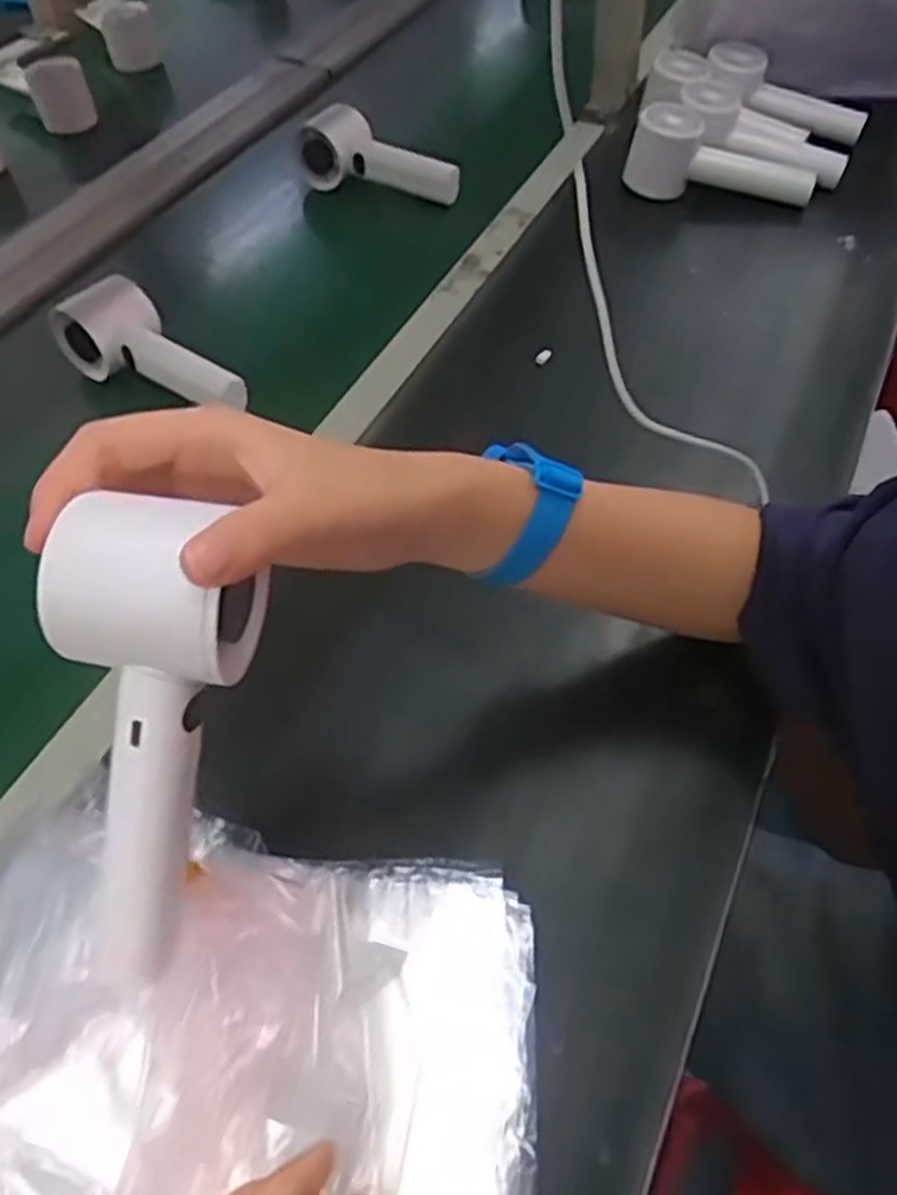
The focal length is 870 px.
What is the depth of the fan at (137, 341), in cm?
63.4
